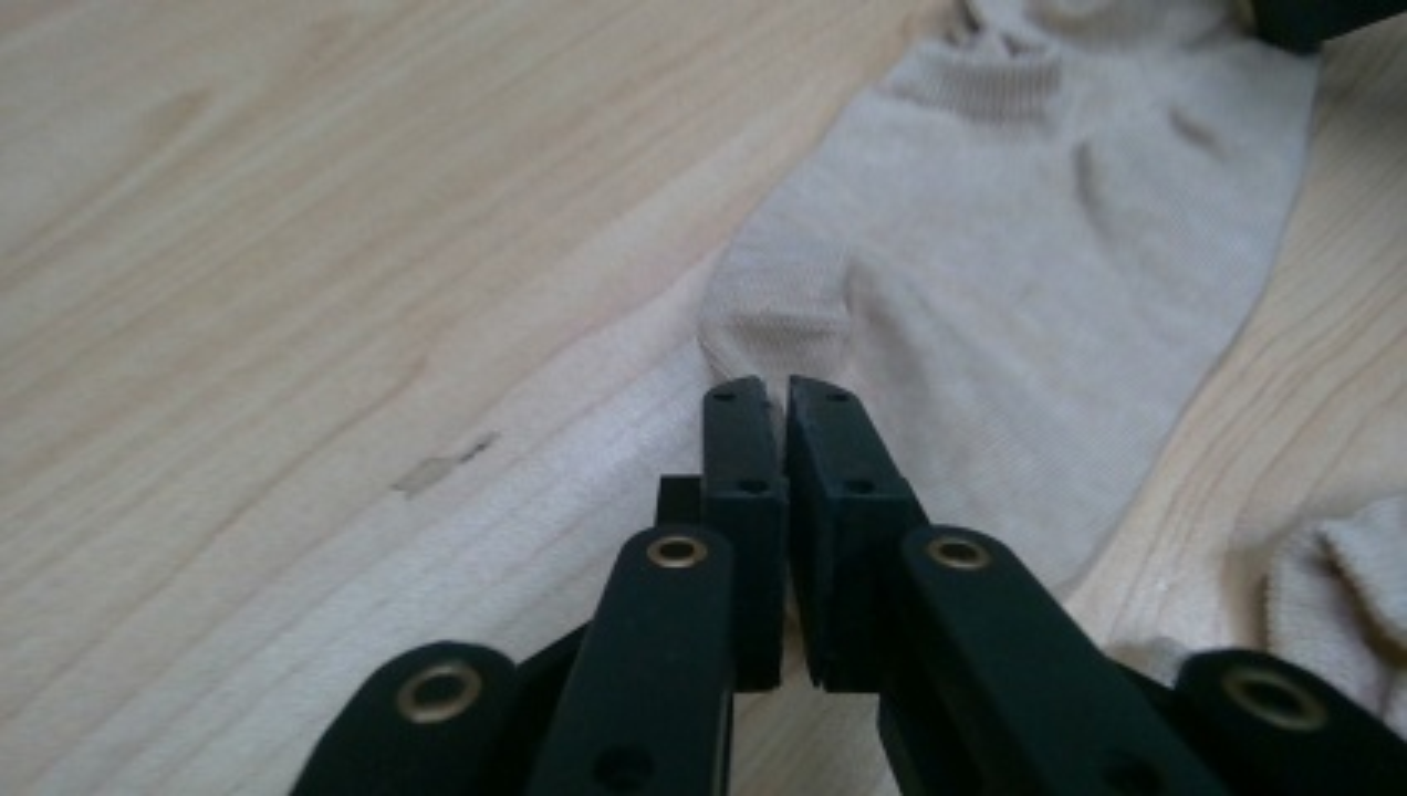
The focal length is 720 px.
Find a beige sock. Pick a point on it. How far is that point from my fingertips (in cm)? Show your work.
Where the fingertips would meet: pixel (765, 446), depth ≈ 11.4 cm
Beige sock: pixel (1000, 263), depth ≈ 13.9 cm
Forward = object depth - fingertip depth = 13.9 - 11.4 = 2.5 cm
Right of the fingertips ≈ 4.8 cm
Down from the fingertips ≈ -3.4 cm
Straight-line distance = √(forward² + right² + down²) = √(2.5² + 4.8² + (-3.4)²) = 6.4 cm
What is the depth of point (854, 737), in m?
0.105
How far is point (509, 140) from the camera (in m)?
0.155
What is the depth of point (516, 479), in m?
0.123
